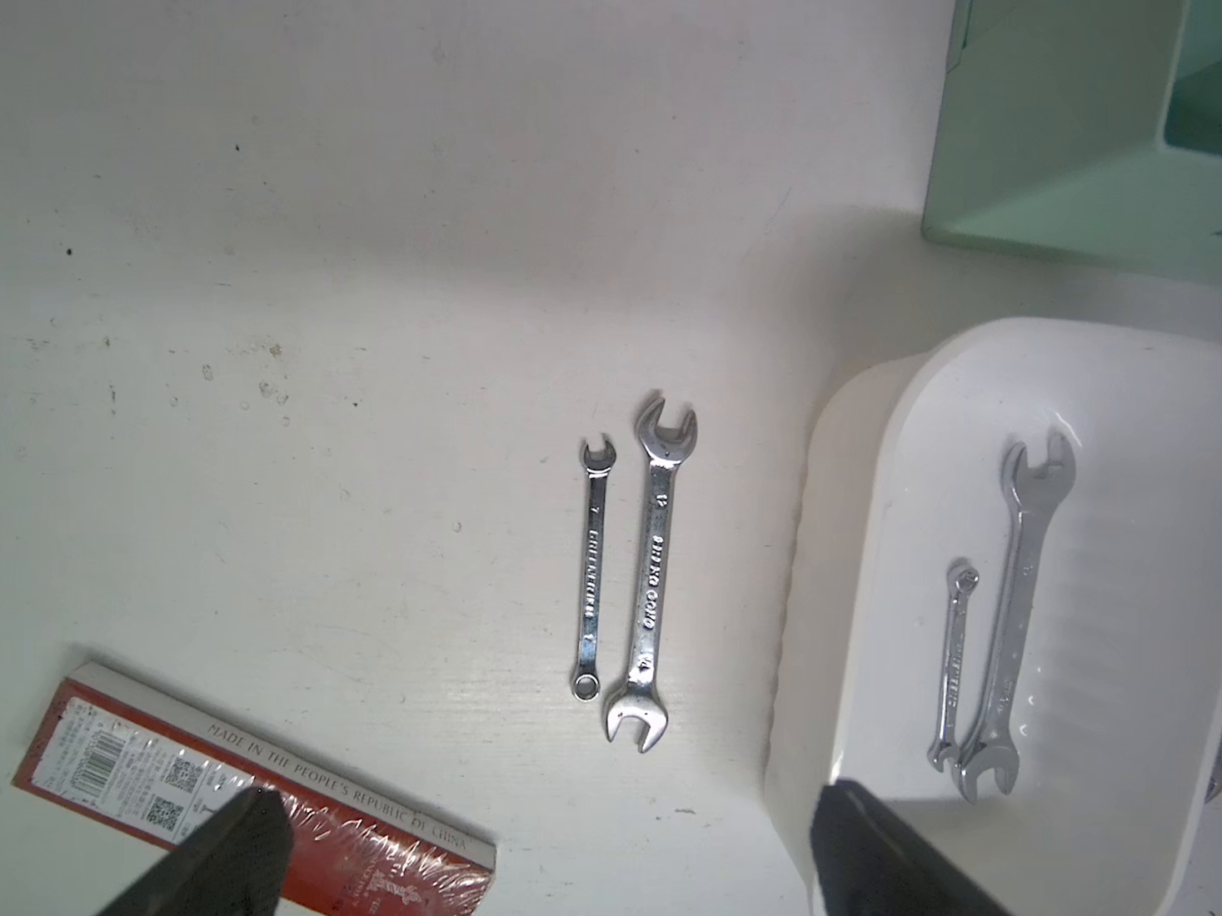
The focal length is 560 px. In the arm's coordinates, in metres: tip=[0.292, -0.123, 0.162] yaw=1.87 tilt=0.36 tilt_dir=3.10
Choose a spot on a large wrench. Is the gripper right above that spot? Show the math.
Large wrench: pixel (633, 702)
Spot straight below the gripper: (513, 567)
Error right in the picture ~ 0.054 m
Error up in the picture ~ -0.062 m
Picture right, in the arm's axes = (cos(yaw), sin(yaw)) = (cos(1.87), sin(1.87)) = (-0.295, 0.956)
Picture up, in the arm's axes = (-sin(yaw), cos(yaw)) = (-0.956, -0.295)
Move = error right * picture right + error up * picture up = 0.054 * (-0.295, 0.956) + (-0.062) * (-0.956, -0.295) = (0.043, 0.070) m
Target = tip + move = (0.292, -0.123) + (0.043, 0.070) = (0.335, -0.053) m
Length of the move = sqrt(0.043**2 + 0.070**2) = 0.082 m
Lined up (within 0.02 m)? 0.082 >= 0.02, so no
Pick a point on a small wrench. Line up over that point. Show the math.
Small wrench: pixel (594, 460)
Spot straight below the gripper: (513, 567)
Error right in the picture ~ 0.034 m
Error up in the picture ~ 0.044 m
Picture right, in the arm's axes = (cos(yaw), sin(yaw)) = (cos(1.87), sin(1.87)) = (-0.295, 0.956)
Picture up, in the arm's axes = (-sin(yaw), cos(yaw)) = (-0.956, -0.295)
Move = error right * picture right + error up * picture up = 0.034 * (-0.295, 0.956) + 0.044 * (-0.956, -0.295) = (-0.052, 0.020) m
Target = tip + move = (0.292, -0.123) + (-0.052, 0.020) = (0.240, -0.103) m
Length of the move = sqrt((-0.052)**2 + 0.020**2) = 0.056 m
Already lined up (within 0.02 m)? 0.056 >= 0.02, so no
